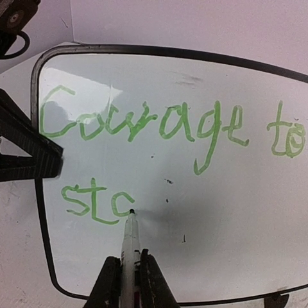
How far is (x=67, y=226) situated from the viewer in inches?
5.71

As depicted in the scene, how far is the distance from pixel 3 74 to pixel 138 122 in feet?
1.830

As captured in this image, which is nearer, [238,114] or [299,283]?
[238,114]

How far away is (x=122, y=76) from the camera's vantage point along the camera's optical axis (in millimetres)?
122

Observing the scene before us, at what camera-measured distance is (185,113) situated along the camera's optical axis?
0.423 ft

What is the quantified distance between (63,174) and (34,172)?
19mm

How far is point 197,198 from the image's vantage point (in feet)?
0.471

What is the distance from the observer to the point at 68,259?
15.3 cm

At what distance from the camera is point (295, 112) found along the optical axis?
0.132 meters

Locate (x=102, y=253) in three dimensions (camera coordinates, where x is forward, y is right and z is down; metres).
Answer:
(0.152, -0.038, 0.075)

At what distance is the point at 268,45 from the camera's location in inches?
16.92

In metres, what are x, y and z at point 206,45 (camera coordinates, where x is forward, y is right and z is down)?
(0.511, 0.139, -0.274)

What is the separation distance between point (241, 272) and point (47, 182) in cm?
17.4

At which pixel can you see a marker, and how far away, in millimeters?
(129, 238), 107 millimeters

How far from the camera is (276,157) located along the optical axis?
0.139 metres

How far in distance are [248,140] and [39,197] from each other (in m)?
0.146

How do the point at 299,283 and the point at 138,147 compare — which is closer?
the point at 138,147
